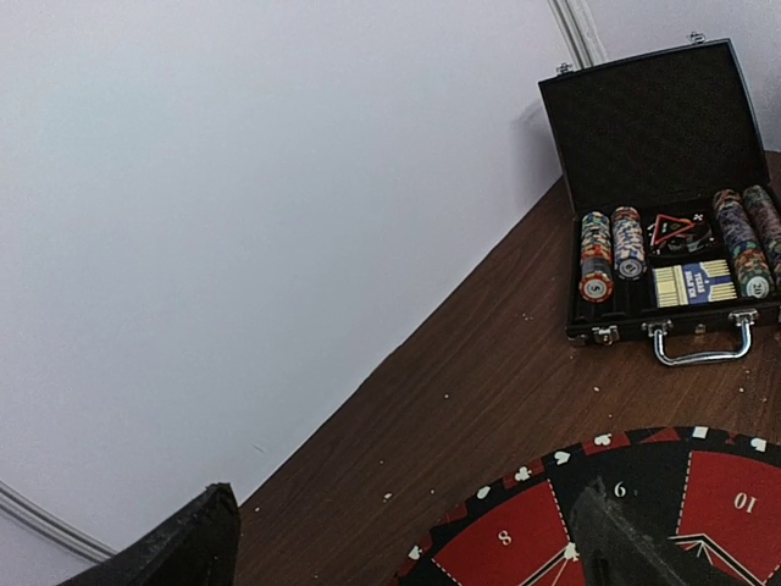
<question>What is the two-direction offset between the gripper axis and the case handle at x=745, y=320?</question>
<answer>Move 0.329 meters right and 0.054 meters down.</answer>
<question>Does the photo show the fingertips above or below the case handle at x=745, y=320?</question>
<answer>In the photo, the fingertips are below the case handle at x=745, y=320.</answer>
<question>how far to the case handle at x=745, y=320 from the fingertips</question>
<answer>The gap is 0.394 meters.</answer>
